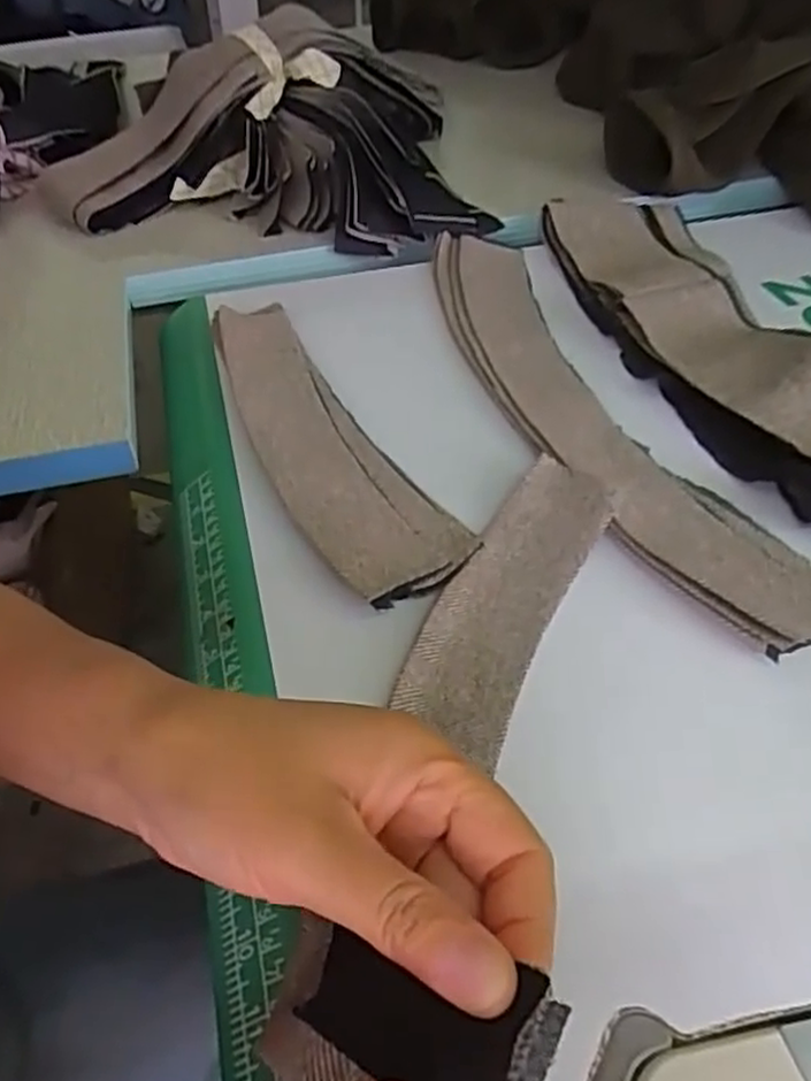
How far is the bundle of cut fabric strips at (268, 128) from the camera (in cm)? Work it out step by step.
Endpoints: (38, 187), (499, 222)
Real span ≈ 38.9 cm
Apparent span = √((499 - 38)² + (222 - 187)²) = 462 px
Focal length ≈ 800 px
Distance from the camera = focal length × real span / apparent span = 800 × 38.9 / 462 = 67.4 cm
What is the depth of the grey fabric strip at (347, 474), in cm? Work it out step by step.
Endpoints: (213, 319), (440, 585)
Real span ≈ 20.0 cm
Apparent span = √((440 - 213)² + (585 - 319)²) = 350 px
Distance from the camera = focal length × real span / apparent span = 800 × 20.0 / 350 = 45.7 cm
